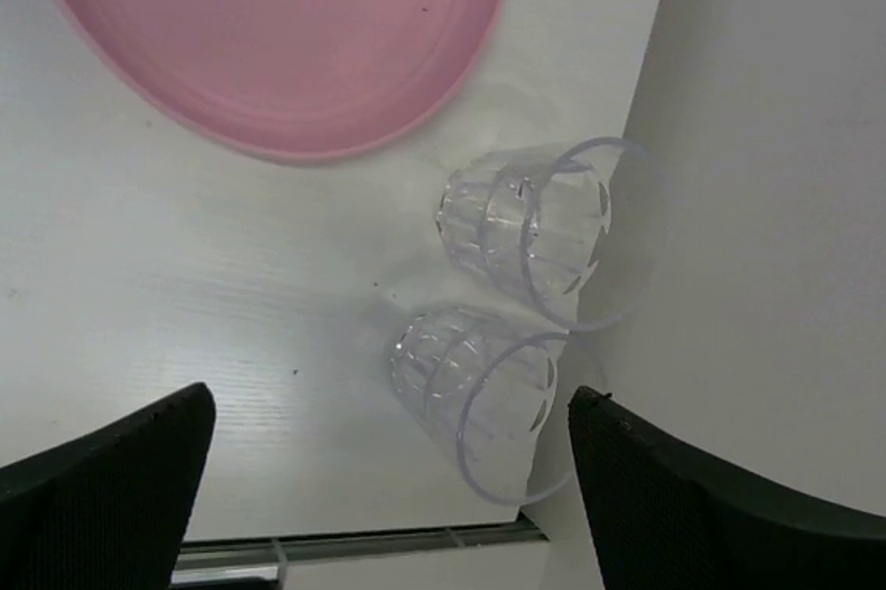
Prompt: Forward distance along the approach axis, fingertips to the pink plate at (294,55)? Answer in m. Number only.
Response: 0.180

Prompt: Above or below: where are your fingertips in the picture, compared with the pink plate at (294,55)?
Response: below

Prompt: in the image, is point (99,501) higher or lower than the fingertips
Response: lower

